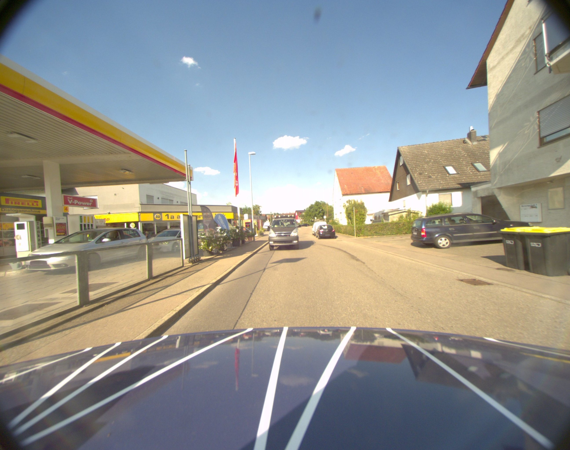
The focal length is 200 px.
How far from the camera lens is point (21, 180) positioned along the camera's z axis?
11.1 metres

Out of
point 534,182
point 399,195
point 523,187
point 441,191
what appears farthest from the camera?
point 399,195

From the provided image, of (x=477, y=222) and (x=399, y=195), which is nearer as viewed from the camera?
(x=477, y=222)

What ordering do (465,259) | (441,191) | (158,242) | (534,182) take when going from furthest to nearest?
(441,191), (158,242), (534,182), (465,259)

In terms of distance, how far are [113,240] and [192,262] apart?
4.64 meters

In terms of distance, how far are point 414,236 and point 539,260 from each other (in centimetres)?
535

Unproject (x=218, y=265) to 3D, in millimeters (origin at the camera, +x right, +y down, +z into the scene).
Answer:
(-2694, 1518, 8033)

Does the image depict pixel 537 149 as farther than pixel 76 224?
No

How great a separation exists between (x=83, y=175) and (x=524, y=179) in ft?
68.1

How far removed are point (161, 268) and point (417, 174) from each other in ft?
77.2

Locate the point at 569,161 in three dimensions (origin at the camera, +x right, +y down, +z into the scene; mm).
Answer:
(9445, -2180, 6662)

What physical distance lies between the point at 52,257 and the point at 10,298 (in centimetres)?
175

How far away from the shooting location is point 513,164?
8.73 m

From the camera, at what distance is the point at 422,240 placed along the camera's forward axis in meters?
9.18

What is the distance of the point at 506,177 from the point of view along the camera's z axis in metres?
9.09

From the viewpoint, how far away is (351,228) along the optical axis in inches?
792

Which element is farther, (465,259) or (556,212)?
(556,212)

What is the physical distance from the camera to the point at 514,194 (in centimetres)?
955

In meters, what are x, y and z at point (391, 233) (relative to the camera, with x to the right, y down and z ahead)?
(9.21, 0.53, 17.55)

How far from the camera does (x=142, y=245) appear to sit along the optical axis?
32.5 feet

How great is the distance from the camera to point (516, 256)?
5133 millimetres

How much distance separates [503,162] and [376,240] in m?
8.24

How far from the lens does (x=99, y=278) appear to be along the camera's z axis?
669cm
